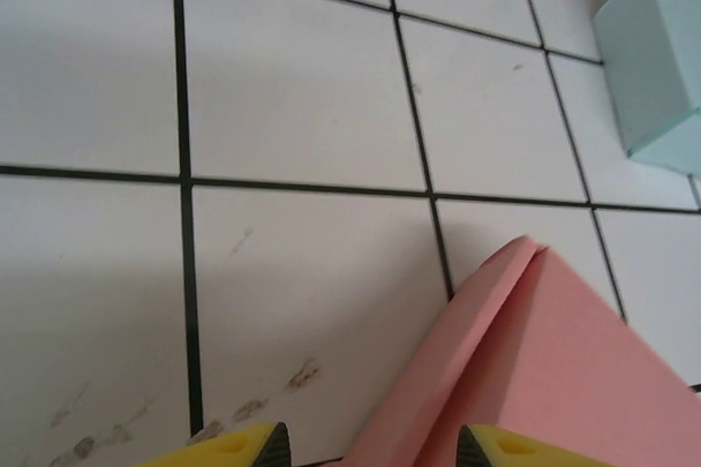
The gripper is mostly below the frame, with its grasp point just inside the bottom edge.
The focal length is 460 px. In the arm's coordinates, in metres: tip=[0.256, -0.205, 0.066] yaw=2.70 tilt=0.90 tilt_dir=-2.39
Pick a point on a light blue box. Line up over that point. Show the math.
Light blue box: at (670, 51)
Going straight down, the gripper lands at: (293, 445)
Gap right in the picture ≈ 0.184 m
Gap up in the picture ≈ 0.199 m
Picture right, in the arm's axes = (cos(yaw), sin(yaw)) = (cos(2.70), sin(2.70)) = (-0.904, 0.427)
Picture up, in the arm's axes = (-sin(yaw), cos(yaw)) = (-0.427, -0.904)
Move = gap right · picture right + gap up · picture up = 0.184 · (-0.904, 0.427) + 0.199 · (-0.427, -0.904) = (-0.251, -0.101) m
Goal = tip + move = (0.256, -0.205) + (-0.251, -0.101) = (0.005, -0.306) m
Length of the move = √((-0.251)² + (-0.101)²) = 0.271 m
Lined up to begin with (within 0.02 m)? 0.271 ≥ 0.02, so no
